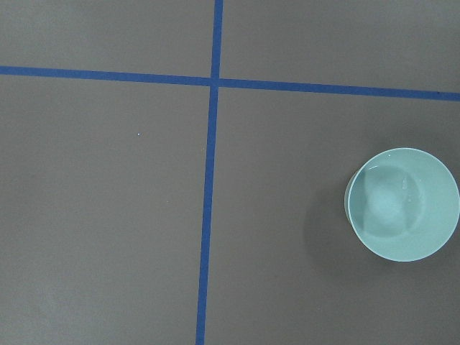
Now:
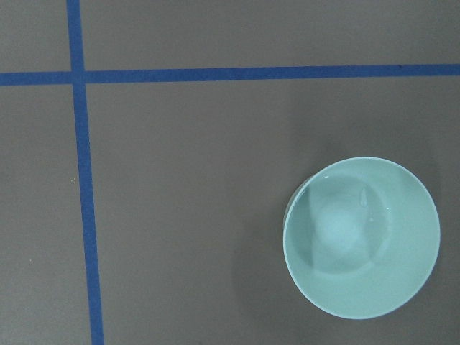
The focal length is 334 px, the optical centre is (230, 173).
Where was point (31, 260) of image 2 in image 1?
[167, 201]
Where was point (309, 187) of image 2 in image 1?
[365, 171]
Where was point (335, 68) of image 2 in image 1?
[390, 90]
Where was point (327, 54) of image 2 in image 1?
[385, 80]
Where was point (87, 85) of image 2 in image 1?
[219, 88]
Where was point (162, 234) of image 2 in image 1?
[257, 194]
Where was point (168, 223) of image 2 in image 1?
[262, 186]
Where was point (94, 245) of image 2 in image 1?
[210, 196]
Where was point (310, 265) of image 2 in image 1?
[362, 228]
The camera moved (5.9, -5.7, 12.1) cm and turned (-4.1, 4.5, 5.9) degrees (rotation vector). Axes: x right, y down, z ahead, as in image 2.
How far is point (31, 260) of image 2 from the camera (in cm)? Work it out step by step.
In image 1: (167, 201)
Lens distortion: small
Without the rotation = (167, 201) rotated by (4.1, -4.5, -5.9) degrees = (142, 185)
Disparity in x = 142 - 31 = 111 px
Pixels from centre = 142 - 230 = -88 px
Depth = (focal length · move right - pixels from centre · move ahead) / disparity = (334 · 5.9 - (-88) · 12.1) / 111 = (1970.6 - (-1064.8)) / 111 = 3035.4 / 111 = 27.3 cm
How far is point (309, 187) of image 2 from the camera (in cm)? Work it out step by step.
In image 1: (365, 171)
Lens distortion: small
Without the rotation = (365, 171) rotated by (4.1, -4.5, -5.9) degrees = (334, 135)
Disparity in y = 135 - 187 = -52 px
Pixels from centre = 135 - 173 = -38 px
Depth = (focal length · move down - pixels from centre · move ahead) / disparity = (334 · (-5.7) - (-38) · 12.1) / (-52) = (-1903.8 - (-459.8)) / (-52) = -1444 / (-52) = 27.8 cm
